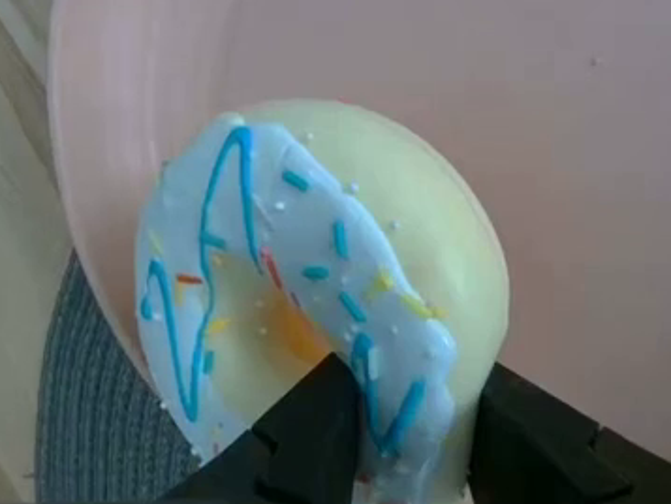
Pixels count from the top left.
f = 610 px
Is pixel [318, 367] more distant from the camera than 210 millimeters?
no
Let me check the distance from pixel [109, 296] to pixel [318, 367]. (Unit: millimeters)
61 millimeters
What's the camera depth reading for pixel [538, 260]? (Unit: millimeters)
132 millimeters
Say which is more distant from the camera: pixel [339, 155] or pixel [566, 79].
pixel [566, 79]
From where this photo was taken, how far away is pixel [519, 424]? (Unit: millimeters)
74 millimeters
